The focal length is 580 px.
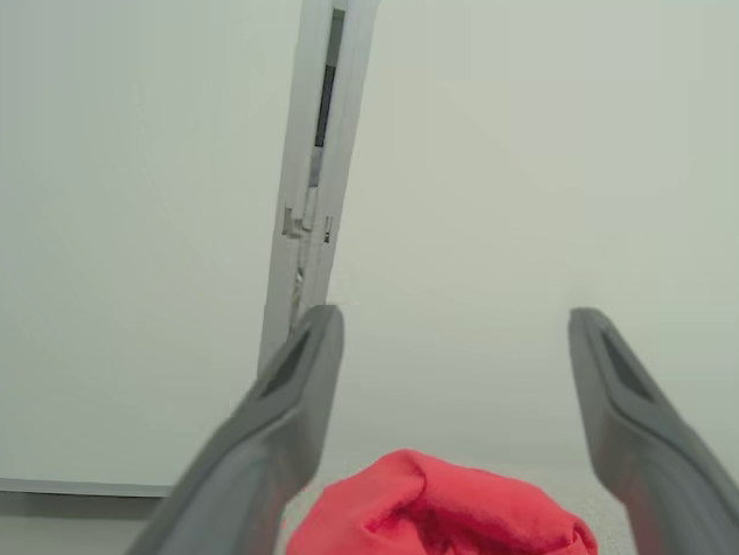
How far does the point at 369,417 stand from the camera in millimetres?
837

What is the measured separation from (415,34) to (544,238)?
1.038 feet

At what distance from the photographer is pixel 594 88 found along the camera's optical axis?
2.331 ft

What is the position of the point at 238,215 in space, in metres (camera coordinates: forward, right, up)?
(0.724, -0.159, 0.075)

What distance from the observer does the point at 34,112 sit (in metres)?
0.663

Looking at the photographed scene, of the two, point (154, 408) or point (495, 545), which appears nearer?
point (495, 545)

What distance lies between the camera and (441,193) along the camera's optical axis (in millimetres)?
739

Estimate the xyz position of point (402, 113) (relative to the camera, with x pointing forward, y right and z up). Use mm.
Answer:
(701, 40, 200)

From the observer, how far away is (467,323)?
80.3cm

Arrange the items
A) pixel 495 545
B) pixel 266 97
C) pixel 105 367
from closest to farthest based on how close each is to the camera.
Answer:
pixel 495 545, pixel 266 97, pixel 105 367

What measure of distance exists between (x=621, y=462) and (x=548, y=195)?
2.348ft

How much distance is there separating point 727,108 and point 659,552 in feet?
2.798

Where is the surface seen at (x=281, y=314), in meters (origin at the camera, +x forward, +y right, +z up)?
(0.774, -0.115, -0.051)

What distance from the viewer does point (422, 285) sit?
2.557 ft

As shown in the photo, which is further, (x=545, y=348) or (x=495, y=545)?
(x=545, y=348)

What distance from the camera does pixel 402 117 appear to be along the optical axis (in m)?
0.702

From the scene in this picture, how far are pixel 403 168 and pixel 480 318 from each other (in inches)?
9.45

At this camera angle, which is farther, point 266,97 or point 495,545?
point 266,97

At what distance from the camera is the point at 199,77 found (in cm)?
66.7

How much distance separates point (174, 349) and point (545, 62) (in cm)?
60.0

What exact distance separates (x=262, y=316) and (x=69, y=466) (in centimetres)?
33.6

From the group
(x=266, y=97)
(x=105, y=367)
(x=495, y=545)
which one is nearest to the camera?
(x=495, y=545)

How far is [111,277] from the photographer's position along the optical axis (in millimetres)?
734
